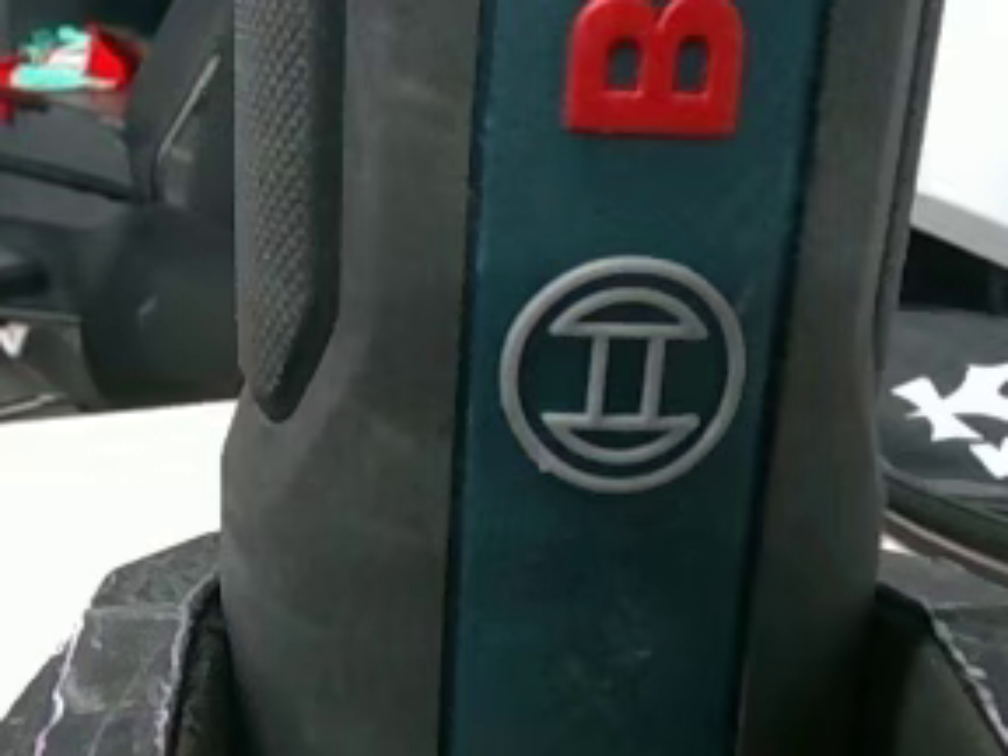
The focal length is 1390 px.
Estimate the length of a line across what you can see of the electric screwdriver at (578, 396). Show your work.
Real size ~ 3.1 cm
Edges: (246, 379), (868, 412)
Size in pixels = sqrt((868 - 246)**2 + (412 - 379)**2) = 623 px
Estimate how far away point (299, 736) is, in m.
0.07
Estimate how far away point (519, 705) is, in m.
0.07
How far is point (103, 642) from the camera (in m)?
0.08
